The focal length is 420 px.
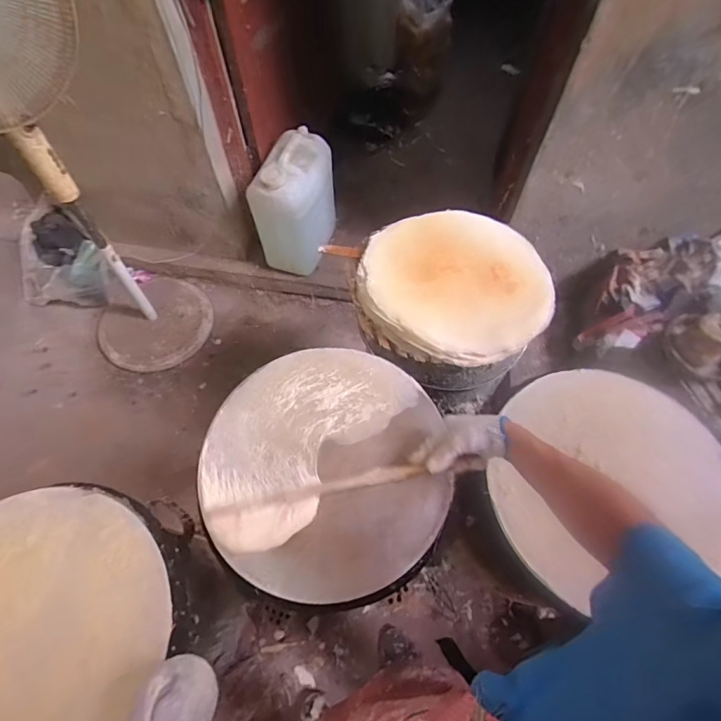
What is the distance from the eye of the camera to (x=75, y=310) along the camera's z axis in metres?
1.696

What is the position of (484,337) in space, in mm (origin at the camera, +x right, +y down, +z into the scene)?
(245, -46, 823)

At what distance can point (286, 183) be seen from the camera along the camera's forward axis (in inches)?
53.14

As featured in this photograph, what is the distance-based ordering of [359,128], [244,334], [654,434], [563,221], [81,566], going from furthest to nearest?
[359,128], [244,334], [563,221], [654,434], [81,566]

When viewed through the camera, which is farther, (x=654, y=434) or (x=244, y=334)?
(x=244, y=334)

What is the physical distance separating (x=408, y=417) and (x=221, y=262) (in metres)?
1.327

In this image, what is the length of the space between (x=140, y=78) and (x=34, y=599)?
1.300m

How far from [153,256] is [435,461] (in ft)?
5.222

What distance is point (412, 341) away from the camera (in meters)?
0.799

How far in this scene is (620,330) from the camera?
52.60 inches

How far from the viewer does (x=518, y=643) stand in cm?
117.5

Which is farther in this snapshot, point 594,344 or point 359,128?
point 359,128

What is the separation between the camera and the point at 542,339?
1.532m

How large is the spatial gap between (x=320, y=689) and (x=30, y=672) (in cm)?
85.8

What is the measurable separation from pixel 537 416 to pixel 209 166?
1.266 m

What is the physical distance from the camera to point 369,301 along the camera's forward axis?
0.835 m

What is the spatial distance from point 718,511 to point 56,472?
5.852 feet

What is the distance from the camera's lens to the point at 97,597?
54.2 centimetres

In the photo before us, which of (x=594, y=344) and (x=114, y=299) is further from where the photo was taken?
(x=114, y=299)

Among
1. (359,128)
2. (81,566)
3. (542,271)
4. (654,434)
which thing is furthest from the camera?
(359,128)

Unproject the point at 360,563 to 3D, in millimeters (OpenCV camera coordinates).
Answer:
(-1, 286, 585)

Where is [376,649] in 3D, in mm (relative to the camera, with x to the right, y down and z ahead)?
(45, 814, 1160)

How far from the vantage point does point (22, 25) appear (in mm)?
827
